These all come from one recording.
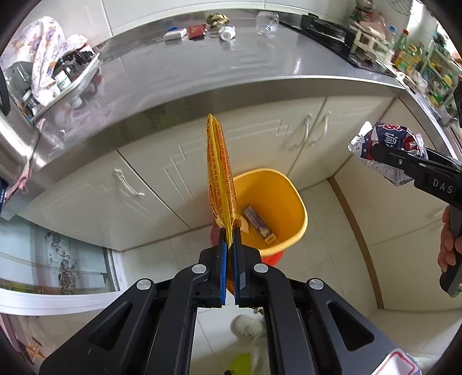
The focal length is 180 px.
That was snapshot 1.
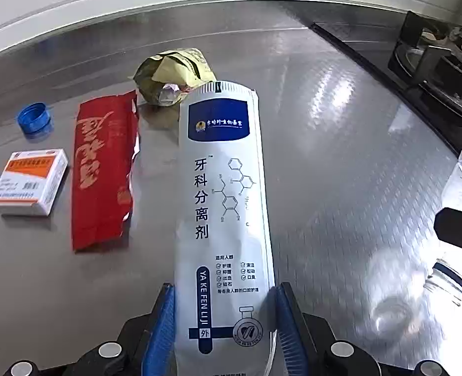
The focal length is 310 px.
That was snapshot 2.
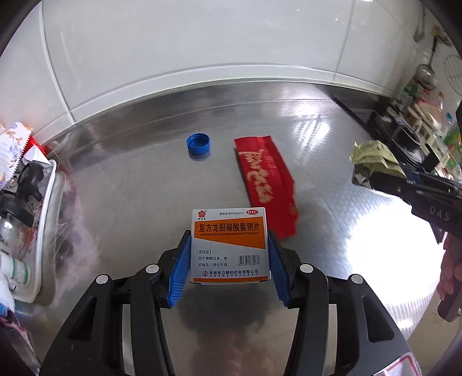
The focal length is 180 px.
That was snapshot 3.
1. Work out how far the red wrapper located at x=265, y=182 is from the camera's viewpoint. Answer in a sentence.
The distance between the lens and the red wrapper located at x=265, y=182 is 190 mm.
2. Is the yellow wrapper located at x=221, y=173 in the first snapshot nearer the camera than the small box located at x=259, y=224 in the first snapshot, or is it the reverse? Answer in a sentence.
Between the yellow wrapper located at x=221, y=173 in the first snapshot and the small box located at x=259, y=224 in the first snapshot, the one that comes first in depth is the yellow wrapper.
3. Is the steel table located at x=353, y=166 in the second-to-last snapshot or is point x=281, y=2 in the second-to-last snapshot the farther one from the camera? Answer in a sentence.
Of the steel table located at x=353, y=166 in the second-to-last snapshot and point x=281, y=2 in the second-to-last snapshot, the one with the larger depth is point x=281, y=2 in the second-to-last snapshot.
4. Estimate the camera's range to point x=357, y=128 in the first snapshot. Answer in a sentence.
In camera coordinates, point x=357, y=128 in the first snapshot has a depth of 475 mm.
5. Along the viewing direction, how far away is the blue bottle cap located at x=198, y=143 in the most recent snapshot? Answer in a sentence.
The blue bottle cap located at x=198, y=143 in the most recent snapshot lies at roughly 234 mm from the camera.
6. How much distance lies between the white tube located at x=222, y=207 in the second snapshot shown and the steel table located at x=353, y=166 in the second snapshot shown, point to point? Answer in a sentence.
The distance separating the white tube located at x=222, y=207 in the second snapshot shown and the steel table located at x=353, y=166 in the second snapshot shown is roughly 154 mm.
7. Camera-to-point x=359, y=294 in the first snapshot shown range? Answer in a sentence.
Point x=359, y=294 in the first snapshot shown sits 682 mm from the camera.
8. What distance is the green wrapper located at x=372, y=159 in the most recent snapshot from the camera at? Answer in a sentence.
The green wrapper located at x=372, y=159 in the most recent snapshot lies at roughly 120 mm from the camera.
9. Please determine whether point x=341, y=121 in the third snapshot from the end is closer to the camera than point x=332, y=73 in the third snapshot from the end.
No
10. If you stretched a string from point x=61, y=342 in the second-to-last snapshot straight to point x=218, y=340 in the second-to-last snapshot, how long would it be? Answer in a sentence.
Measured point to point, point x=61, y=342 in the second-to-last snapshot and point x=218, y=340 in the second-to-last snapshot are 102 mm apart.
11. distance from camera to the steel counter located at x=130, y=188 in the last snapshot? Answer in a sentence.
Looking through the camera, the steel counter located at x=130, y=188 in the last snapshot is about 196 mm away.
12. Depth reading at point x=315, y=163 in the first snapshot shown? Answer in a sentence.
The z-distance from the camera to point x=315, y=163 in the first snapshot shown is 629 mm.
